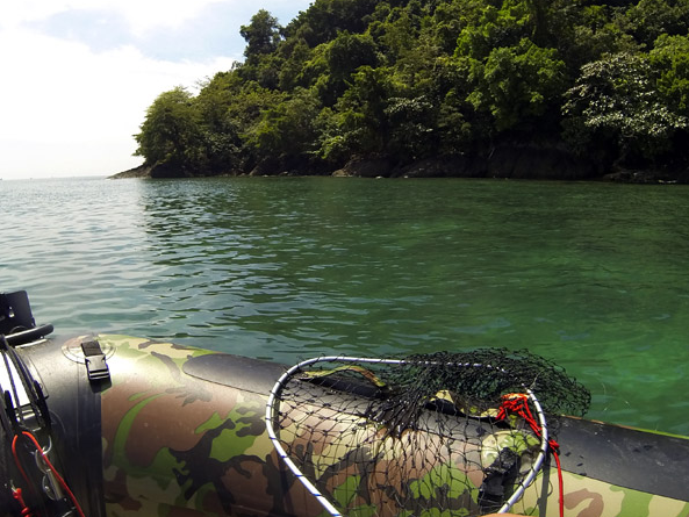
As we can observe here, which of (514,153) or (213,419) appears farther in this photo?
(514,153)

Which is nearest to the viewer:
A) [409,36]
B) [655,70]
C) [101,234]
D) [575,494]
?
[575,494]

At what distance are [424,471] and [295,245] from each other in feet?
27.7

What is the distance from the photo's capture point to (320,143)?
4413 cm

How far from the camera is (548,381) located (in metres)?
2.27

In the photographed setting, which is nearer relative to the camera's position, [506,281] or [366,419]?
[366,419]

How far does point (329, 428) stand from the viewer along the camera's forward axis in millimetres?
2088

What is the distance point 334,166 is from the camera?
43.1 meters

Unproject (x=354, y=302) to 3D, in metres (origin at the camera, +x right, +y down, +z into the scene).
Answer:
(0.11, 0.48, 6.34)

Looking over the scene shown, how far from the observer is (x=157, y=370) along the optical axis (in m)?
2.30

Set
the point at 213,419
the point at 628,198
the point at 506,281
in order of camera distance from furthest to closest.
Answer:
the point at 628,198
the point at 506,281
the point at 213,419

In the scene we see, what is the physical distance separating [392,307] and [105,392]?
4.14 metres

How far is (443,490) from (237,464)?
737 millimetres

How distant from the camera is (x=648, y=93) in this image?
2657cm

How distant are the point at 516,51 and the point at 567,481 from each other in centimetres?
3378

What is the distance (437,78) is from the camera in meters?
36.9

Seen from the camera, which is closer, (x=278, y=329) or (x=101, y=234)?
(x=278, y=329)

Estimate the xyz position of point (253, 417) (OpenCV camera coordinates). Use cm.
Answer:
(-34, 59, 213)

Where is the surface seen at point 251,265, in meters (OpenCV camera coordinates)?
(-1.45, 0.09, 8.61)

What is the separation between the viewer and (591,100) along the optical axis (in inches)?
1123

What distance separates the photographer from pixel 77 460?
2.18 metres

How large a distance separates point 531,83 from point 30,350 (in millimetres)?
32097

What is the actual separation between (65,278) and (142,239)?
379cm
